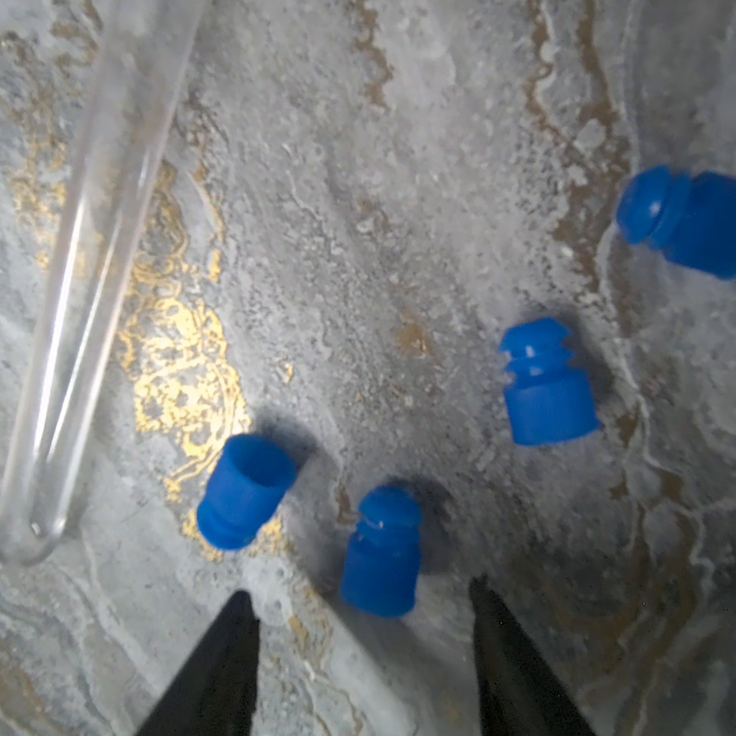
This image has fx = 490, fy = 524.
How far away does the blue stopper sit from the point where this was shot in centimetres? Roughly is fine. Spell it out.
ten centimetres

